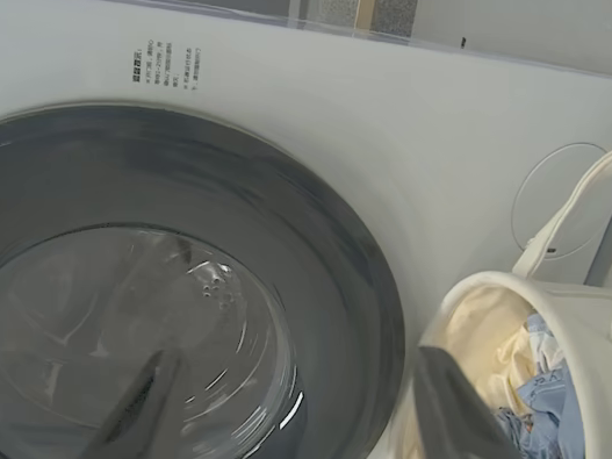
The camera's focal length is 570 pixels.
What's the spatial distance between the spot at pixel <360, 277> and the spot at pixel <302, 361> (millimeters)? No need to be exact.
Estimated: 105 millimeters.
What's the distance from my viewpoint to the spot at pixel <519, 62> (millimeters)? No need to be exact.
Depth: 481 millimeters.
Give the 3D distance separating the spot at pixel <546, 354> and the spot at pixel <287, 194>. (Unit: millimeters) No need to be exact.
Looks like 242 millimeters.
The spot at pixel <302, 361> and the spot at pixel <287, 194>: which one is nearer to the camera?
The spot at pixel <287, 194> sits closer.
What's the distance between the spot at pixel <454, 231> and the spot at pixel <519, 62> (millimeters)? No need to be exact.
About 149 millimeters apart.
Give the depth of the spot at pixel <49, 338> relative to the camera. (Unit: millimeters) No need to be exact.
487 millimeters from the camera.
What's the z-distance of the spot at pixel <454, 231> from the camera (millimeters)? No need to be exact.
Depth: 515 millimeters.
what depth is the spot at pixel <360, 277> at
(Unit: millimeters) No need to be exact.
Looks like 465 millimeters.
